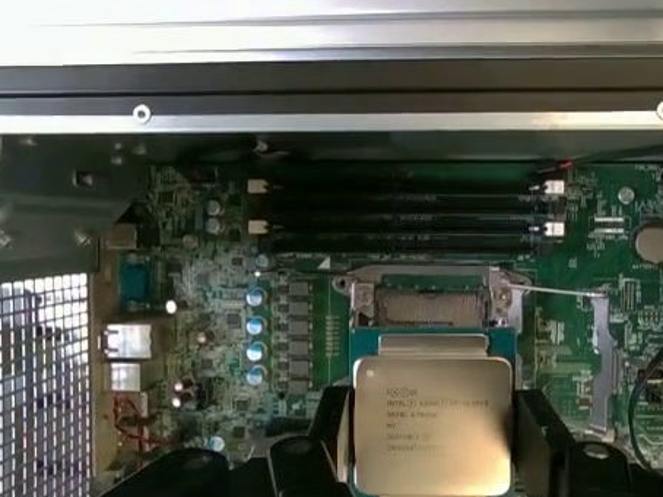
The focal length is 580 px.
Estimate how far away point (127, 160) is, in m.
0.25
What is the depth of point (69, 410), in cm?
25.5
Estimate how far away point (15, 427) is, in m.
0.21
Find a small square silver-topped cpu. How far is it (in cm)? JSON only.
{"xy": [430, 415], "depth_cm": 14.3}
